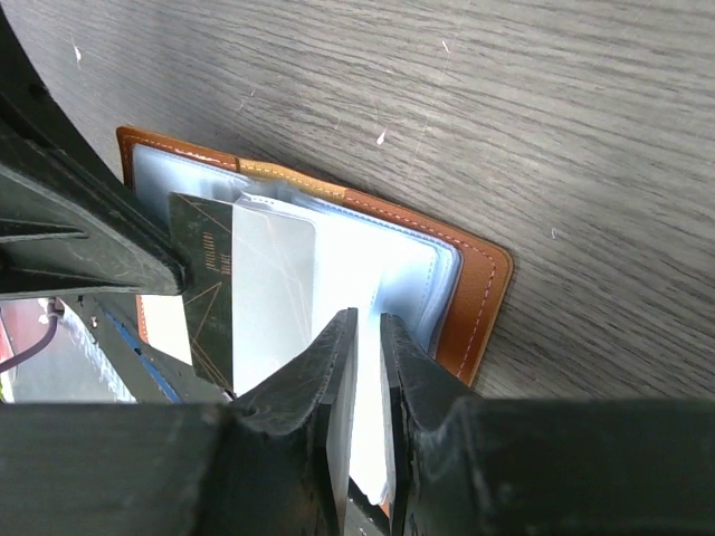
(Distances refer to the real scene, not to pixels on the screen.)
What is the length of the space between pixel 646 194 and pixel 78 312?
1.364 ft

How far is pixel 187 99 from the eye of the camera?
22.8 centimetres

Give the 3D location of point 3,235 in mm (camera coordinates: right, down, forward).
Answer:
(-120, -11, 167)

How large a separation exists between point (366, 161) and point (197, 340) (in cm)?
10.0

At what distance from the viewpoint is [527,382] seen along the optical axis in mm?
127

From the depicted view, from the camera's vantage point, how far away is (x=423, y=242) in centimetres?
13.4

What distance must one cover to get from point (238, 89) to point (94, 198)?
0.071 meters

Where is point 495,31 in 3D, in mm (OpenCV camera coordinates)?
(34, -58, 117)

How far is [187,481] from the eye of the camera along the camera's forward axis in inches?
1.24

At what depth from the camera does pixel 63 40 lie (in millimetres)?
331

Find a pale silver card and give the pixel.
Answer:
(273, 280)

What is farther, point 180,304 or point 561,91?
point 180,304

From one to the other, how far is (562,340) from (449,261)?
35 mm

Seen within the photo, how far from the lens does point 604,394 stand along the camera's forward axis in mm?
113

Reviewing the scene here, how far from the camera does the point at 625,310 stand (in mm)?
107

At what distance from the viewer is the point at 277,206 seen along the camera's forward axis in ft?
0.519

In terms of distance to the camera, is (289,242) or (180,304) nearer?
(289,242)

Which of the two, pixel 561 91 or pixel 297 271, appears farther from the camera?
pixel 297 271
